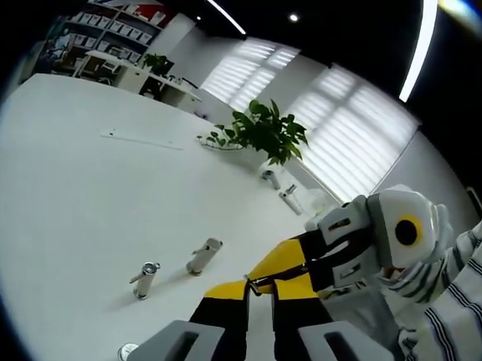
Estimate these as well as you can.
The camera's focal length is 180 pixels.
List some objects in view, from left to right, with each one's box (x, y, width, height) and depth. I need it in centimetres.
1. silver metal lighter: [130, 262, 30, 38]; 13.0 cm
2. silver metal lighter: [187, 238, 36, 38]; 20.8 cm
3. green potted plant: [197, 100, 111, 69]; 77.5 cm
4. white window blind: [201, 38, 97, 73]; 289.2 cm
5. white window blind: [290, 67, 128, 134]; 207.0 cm

